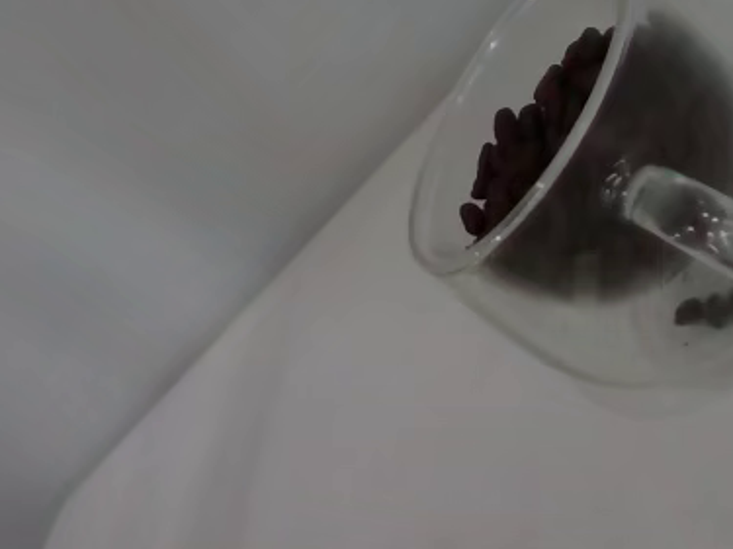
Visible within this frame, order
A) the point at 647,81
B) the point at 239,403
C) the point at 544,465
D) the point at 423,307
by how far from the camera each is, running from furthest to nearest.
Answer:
the point at 239,403 → the point at 423,307 → the point at 544,465 → the point at 647,81

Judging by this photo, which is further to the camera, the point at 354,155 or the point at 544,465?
the point at 354,155

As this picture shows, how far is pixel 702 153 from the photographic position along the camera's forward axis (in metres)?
0.256

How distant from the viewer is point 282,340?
62.8 centimetres

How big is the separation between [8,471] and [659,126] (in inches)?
30.59

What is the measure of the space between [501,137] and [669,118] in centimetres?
6.2

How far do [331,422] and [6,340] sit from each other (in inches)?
14.35

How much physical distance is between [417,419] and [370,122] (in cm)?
23.3

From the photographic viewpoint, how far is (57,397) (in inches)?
33.27

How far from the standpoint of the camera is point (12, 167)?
2.197ft

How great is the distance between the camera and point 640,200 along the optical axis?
22.8 cm

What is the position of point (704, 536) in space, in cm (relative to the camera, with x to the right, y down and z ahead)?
(7.5, 5.8, 26.3)

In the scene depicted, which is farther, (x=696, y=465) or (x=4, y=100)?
(x=4, y=100)

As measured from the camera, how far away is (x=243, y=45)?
1.926ft

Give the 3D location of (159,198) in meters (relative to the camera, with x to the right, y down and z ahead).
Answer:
(-0.117, -0.044, 0.678)

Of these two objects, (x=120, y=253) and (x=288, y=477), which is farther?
(x=120, y=253)

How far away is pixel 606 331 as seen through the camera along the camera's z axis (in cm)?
28.5

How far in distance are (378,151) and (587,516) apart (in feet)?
1.163

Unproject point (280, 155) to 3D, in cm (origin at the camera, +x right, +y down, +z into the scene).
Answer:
(-4.7, -6.5, 64.3)

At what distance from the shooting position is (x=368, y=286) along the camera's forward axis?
21.45 inches

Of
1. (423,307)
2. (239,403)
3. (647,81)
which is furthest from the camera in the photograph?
(239,403)

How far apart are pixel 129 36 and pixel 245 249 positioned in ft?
0.533

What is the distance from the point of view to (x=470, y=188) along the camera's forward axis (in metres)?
0.310
